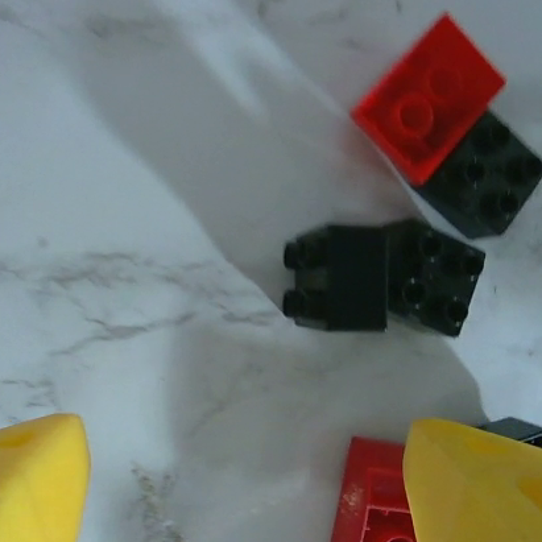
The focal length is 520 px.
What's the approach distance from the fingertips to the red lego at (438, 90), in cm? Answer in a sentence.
The red lego at (438, 90) lies ahead of the gripper tips, along the gripper axis, by 11.2 cm.
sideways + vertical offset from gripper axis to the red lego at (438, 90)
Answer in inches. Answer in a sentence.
In the tool frame, pointing the fingers straight at the red lego at (438, 90) calls for a shift of 2.4 in to the right and 1.7 in up.
